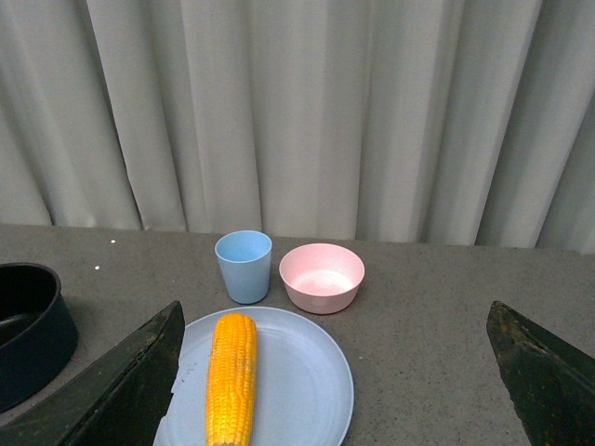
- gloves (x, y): Not visible
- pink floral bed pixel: Not in the image
